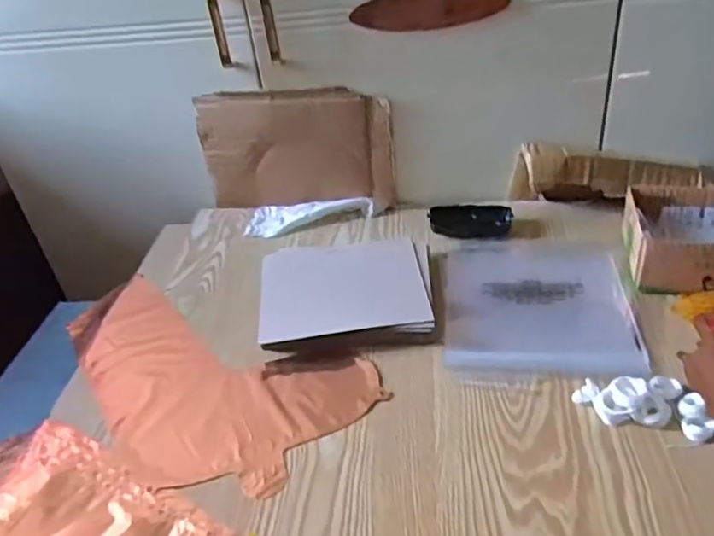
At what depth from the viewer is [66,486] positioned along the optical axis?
552 millimetres

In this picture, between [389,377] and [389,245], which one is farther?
[389,245]

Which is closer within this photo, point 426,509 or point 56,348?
point 426,509

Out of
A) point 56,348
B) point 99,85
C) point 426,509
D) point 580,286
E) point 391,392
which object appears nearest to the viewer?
point 426,509

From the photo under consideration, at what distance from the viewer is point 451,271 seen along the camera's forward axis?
75.4cm

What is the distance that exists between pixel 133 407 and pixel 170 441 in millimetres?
73

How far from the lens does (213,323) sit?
2.371 ft

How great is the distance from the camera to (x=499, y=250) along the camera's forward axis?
787mm

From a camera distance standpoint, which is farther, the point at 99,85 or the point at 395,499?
the point at 99,85

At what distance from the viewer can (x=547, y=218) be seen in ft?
2.663

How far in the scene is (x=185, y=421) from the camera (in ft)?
1.983

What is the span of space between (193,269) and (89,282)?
0.418 m

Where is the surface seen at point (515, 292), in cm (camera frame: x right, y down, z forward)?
(18.8, 2.9, 71.2)

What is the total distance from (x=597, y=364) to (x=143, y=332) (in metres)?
0.518

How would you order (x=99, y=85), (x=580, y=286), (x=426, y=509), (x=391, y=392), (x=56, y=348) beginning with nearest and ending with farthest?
(x=426, y=509), (x=391, y=392), (x=580, y=286), (x=56, y=348), (x=99, y=85)

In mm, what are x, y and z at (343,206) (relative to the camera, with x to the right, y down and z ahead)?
(-20, -93, 904)

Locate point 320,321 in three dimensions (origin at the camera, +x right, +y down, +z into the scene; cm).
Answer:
(-4.2, 6.2, 69.4)

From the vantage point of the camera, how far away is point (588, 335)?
2.108 ft

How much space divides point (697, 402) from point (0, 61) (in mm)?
1055

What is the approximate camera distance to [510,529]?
47.7 centimetres

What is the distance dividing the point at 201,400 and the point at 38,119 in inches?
25.92

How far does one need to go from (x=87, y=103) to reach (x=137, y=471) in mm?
708

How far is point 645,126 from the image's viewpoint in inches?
46.07
